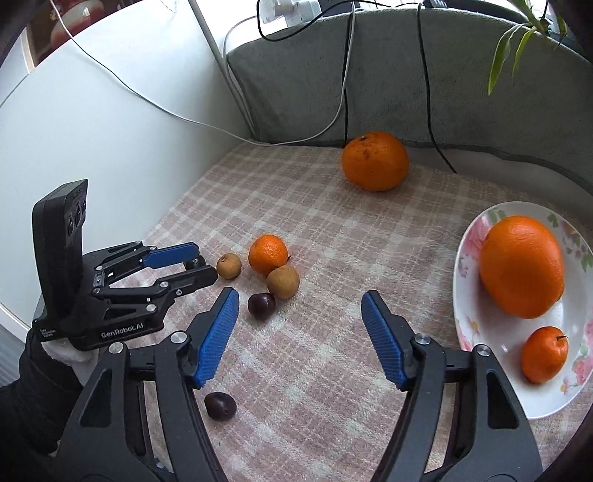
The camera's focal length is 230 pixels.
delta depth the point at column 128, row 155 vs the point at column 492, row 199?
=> 9.9 centimeters
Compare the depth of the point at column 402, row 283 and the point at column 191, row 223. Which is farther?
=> the point at column 191, row 223
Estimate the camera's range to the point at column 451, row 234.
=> 17.6 centimeters
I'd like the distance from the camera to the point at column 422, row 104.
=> 20.7 centimeters
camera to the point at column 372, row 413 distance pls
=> 10.9 centimeters
